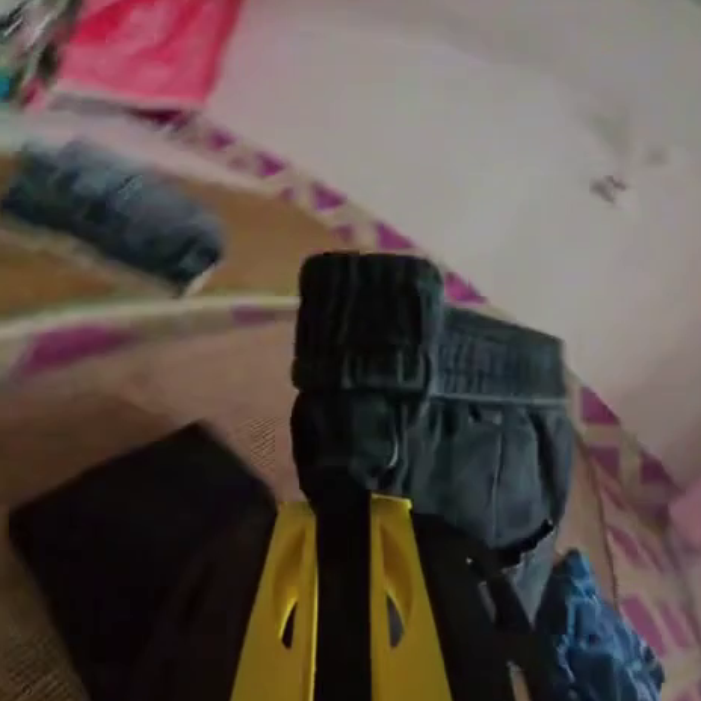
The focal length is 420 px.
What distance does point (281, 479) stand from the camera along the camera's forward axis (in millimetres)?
527

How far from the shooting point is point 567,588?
0.623m

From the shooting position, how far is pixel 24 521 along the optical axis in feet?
0.903

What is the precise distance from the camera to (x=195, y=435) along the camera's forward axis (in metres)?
0.509

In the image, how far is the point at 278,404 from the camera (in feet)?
2.218

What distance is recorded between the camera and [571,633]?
52.7 cm

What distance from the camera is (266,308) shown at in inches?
38.10

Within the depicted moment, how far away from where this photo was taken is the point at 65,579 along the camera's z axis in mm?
258
